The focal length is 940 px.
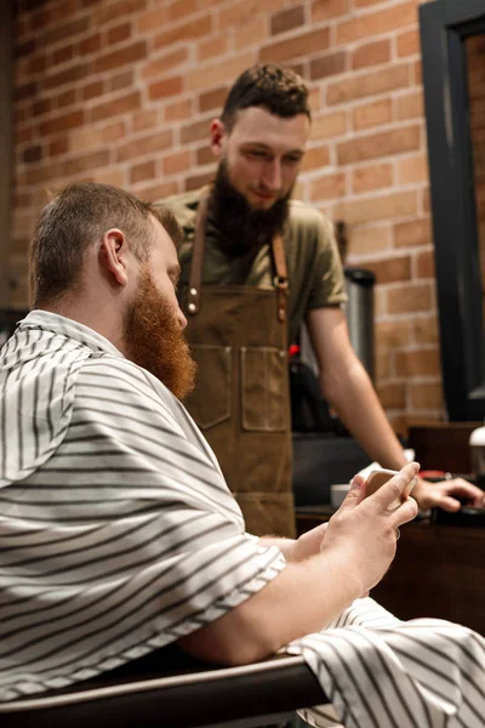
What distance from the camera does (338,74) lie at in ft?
9.98

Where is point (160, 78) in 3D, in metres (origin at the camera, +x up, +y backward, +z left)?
(1.09, -3.61, 0.31)

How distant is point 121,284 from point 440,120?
177 cm

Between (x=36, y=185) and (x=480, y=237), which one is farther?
(x=36, y=185)

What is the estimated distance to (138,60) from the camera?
369 centimetres

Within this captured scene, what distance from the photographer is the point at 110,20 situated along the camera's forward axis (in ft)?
12.5

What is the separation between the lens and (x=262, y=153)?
2.12 metres

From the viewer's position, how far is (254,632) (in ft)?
3.06

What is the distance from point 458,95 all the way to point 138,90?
1.46 m

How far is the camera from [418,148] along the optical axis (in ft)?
9.36

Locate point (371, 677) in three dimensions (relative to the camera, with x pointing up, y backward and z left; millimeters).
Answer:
(-315, -945, -130)

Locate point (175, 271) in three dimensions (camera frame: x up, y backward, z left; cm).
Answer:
(13, -131, 9)

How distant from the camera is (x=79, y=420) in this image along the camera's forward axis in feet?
3.20

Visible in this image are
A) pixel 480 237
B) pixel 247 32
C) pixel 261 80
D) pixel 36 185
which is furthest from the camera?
pixel 36 185

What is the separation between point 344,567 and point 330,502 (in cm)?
136

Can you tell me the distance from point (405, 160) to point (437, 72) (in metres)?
0.28

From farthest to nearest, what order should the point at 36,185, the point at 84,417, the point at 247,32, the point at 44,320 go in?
the point at 36,185
the point at 247,32
the point at 44,320
the point at 84,417

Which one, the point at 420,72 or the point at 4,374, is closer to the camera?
the point at 4,374

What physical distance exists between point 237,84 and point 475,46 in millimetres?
887

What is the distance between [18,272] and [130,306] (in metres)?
3.05

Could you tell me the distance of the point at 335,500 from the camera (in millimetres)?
2074

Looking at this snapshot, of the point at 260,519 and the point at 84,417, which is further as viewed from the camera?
the point at 260,519

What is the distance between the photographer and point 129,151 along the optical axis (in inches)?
146
